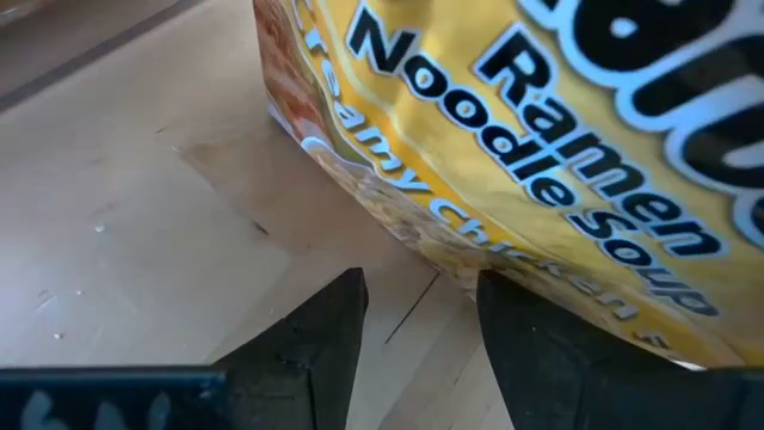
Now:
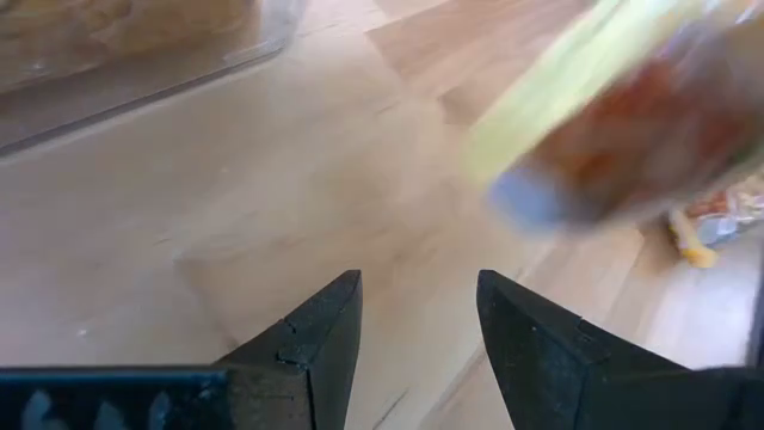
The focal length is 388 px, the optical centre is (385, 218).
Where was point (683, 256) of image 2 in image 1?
out of view
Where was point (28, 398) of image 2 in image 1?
on the gripper
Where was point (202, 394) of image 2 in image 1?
on the gripper
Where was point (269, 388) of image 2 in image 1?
on the gripper
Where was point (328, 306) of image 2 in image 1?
on the gripper
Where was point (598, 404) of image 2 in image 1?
on the gripper
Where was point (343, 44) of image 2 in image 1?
out of view
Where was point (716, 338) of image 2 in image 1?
out of view
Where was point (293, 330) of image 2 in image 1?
on the gripper
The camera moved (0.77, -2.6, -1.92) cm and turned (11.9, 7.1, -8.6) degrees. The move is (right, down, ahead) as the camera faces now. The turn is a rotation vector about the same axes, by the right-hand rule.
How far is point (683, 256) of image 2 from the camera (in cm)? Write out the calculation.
Same point in image 1: out of view, so can't triangulate
Depth ≈ 23.3 cm
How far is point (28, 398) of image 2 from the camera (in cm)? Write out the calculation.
Same point in image 1: it moves with the camera, so can't triangulate
Depth ≈ 3.6 cm
